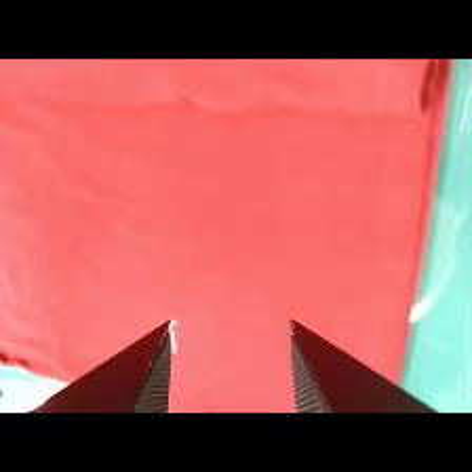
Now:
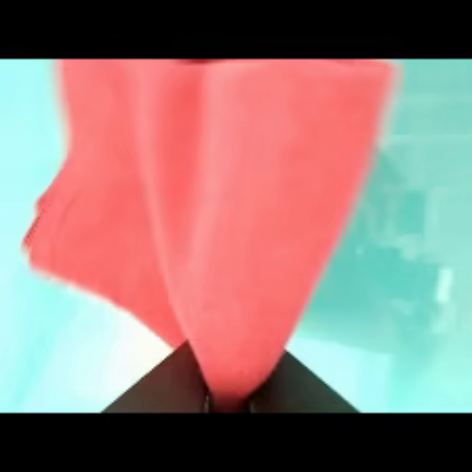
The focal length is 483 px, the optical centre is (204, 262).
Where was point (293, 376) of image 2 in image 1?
on the gripper
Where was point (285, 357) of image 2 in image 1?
on the gripper
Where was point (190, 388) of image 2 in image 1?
on the gripper
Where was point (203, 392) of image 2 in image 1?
on the gripper
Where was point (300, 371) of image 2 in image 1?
on the gripper
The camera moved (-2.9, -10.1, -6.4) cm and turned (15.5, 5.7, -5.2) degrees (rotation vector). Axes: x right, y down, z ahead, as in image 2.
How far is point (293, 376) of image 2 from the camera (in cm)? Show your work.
In image 1: it moves with the camera, so can't triangulate
Depth by eye ≈ 12.5 cm
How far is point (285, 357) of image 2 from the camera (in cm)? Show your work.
In image 1: it moves with the camera, so can't triangulate
Depth by eye ≈ 13.8 cm
